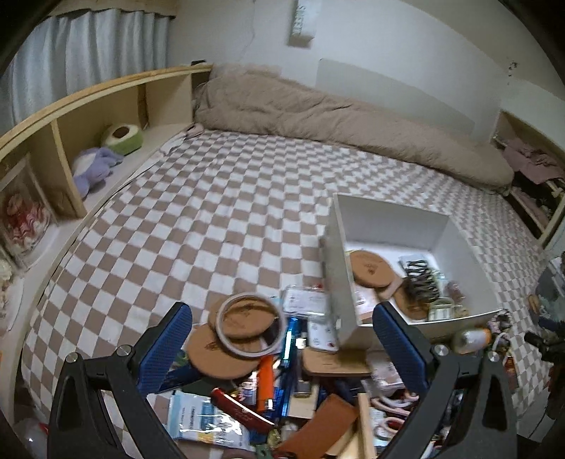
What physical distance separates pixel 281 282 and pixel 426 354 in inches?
13.25

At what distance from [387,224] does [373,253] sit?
3.13 inches

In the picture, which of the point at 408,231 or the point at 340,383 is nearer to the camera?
the point at 340,383

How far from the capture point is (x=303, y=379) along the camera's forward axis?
236 millimetres

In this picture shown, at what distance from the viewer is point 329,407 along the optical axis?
8.18 inches

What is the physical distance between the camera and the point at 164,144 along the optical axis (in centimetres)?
67.6

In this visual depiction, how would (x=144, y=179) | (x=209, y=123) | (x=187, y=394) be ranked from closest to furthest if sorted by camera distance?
(x=187, y=394), (x=144, y=179), (x=209, y=123)

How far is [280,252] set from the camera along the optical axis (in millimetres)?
445

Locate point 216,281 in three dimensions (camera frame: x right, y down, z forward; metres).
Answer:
(-0.111, 0.070, 0.365)

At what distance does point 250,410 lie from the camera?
199 millimetres

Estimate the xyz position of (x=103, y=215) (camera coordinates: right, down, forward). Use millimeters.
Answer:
(-438, -66, 403)

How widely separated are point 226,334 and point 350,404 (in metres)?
0.193

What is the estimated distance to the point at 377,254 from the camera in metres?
0.460

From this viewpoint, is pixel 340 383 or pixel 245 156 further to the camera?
pixel 245 156

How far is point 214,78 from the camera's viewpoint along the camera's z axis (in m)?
0.800

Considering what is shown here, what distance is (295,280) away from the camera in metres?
0.398

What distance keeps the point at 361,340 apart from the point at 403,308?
0.173 m
